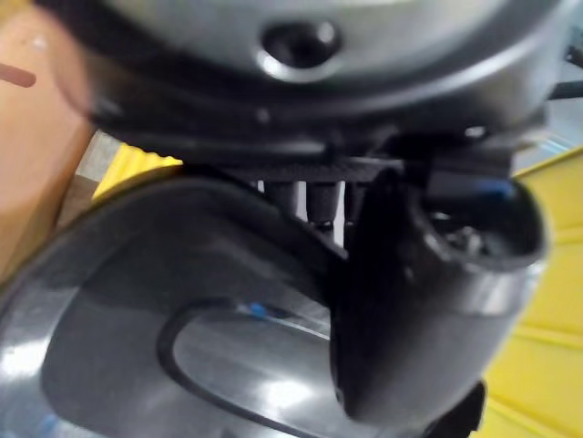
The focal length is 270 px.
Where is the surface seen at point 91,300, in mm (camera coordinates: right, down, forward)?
(-63, 20, 81)

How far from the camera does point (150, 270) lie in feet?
0.26

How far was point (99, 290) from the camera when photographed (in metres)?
0.08

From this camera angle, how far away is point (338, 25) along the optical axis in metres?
0.04

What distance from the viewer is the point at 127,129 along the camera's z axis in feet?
0.18

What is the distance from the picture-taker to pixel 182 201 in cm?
6.9

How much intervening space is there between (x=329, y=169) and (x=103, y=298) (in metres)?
0.08

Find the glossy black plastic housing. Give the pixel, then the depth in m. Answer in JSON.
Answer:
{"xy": [138, 311], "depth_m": 0.087}

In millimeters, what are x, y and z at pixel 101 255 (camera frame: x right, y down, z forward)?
(-55, 6, 74)

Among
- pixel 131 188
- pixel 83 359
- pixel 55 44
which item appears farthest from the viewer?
pixel 83 359

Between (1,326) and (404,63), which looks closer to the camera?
(404,63)

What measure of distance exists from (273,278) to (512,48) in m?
0.07

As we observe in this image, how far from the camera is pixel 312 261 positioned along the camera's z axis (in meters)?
0.08

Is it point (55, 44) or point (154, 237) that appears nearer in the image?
point (55, 44)

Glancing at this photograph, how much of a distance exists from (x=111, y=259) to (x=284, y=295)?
0.05m

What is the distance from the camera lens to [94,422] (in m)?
0.09

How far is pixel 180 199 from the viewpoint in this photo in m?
0.07

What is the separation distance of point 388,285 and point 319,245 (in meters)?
0.03
